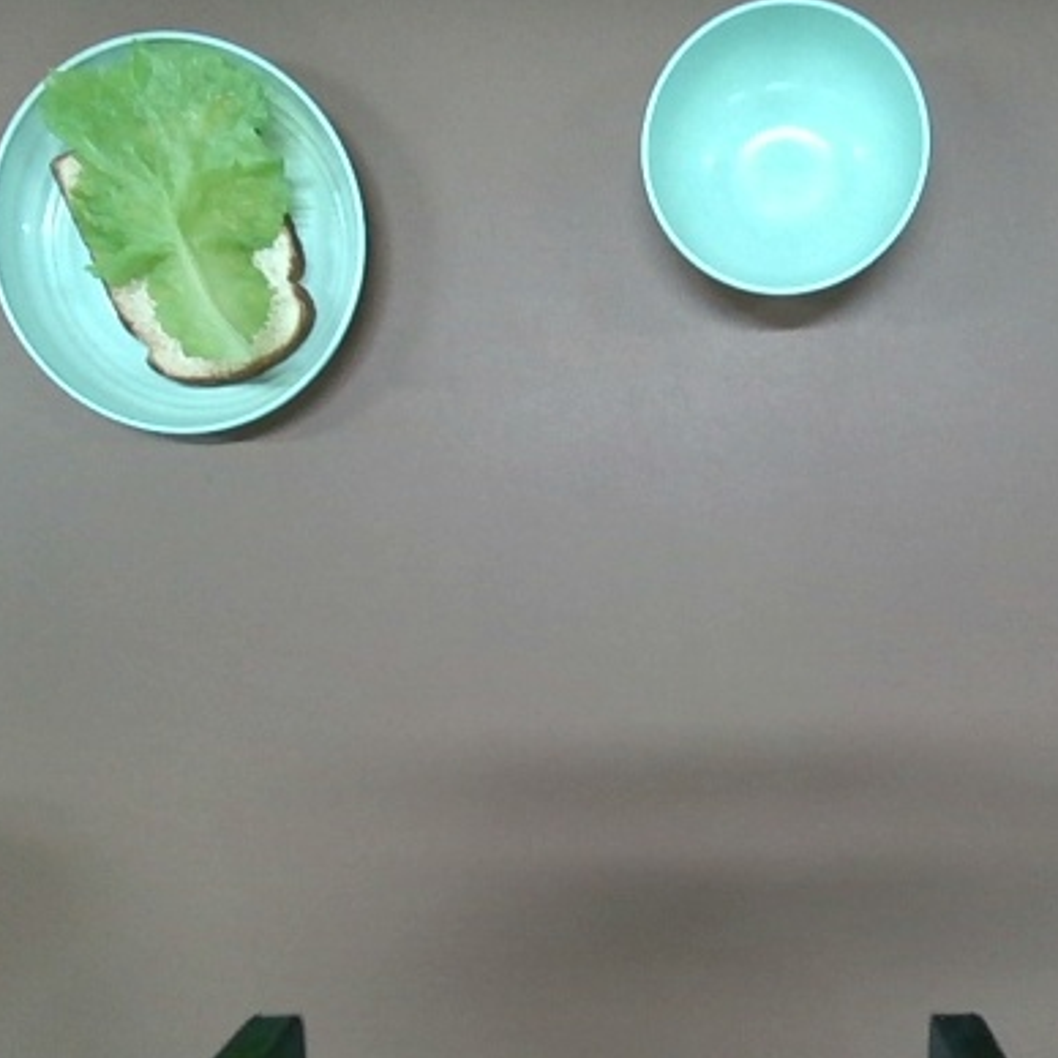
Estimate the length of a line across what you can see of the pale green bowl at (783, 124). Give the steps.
Actual span: about 13.6 cm
Edge pixels: (642, 145), (928, 145)
Apparent span = 928 - 642 = 286 px
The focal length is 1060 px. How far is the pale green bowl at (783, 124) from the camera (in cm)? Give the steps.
Distance from the camera = focal length * actual span / apparent span = 1060 * 13.6 / 286 = 50.4 cm
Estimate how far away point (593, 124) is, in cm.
54.6
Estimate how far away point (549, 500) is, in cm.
57.0
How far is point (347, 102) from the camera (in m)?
0.550
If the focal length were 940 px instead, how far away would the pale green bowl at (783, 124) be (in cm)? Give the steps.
Distance from the camera = focal length * actual span / apparent span = 940 * 13.6 / 286 = 44.7 cm
